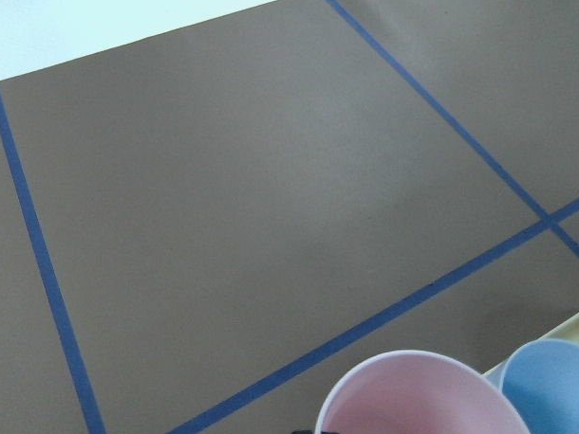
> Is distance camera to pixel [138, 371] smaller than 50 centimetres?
yes
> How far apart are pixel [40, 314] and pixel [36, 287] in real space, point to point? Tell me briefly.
Between pixel [40, 314] and pixel [36, 287], the distance is 23 millimetres.
